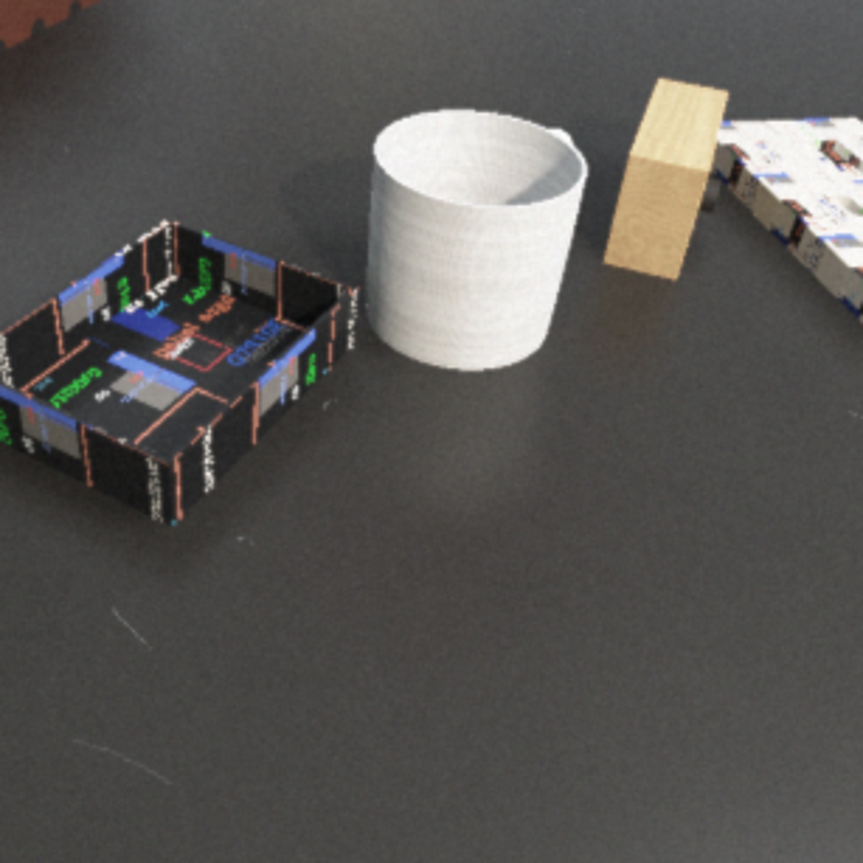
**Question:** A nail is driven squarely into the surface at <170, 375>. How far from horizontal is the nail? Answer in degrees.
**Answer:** Approx. 90 deg.

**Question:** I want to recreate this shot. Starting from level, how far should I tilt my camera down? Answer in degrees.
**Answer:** Approx. 41 deg.

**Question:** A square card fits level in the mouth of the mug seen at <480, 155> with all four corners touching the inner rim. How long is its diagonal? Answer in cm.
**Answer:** Approx. 7.0 centimeters.

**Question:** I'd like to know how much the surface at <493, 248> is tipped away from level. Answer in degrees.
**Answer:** Approx. 89 deg.

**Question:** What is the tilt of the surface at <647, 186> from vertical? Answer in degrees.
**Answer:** Approx. 0 deg.

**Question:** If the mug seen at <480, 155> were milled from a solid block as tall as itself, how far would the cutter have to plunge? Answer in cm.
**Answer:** Approx. 5.8 centimeters.

